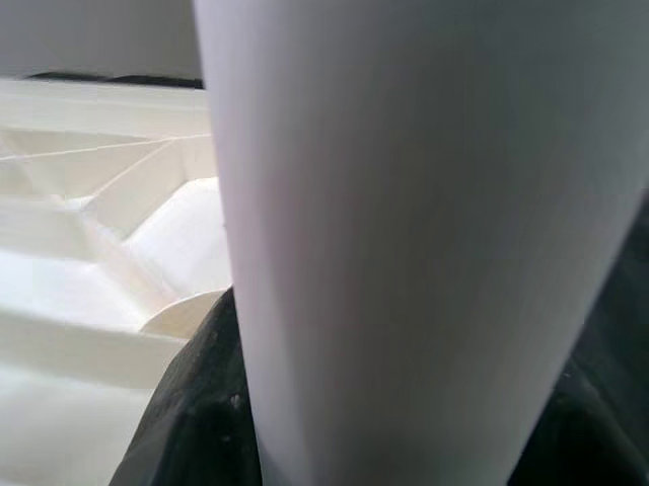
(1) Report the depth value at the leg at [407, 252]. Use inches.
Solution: Looks like 1.9 inches.
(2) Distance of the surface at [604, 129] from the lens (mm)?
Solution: It's roughly 44 millimetres from the lens.
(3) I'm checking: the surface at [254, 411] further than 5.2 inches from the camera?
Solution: no
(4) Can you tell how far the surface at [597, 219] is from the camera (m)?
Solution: Somewhere near 0.049 metres.
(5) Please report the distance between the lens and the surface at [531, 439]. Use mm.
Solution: That's 61 millimetres.
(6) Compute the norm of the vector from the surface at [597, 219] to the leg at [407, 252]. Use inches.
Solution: roughly 0.9 inches
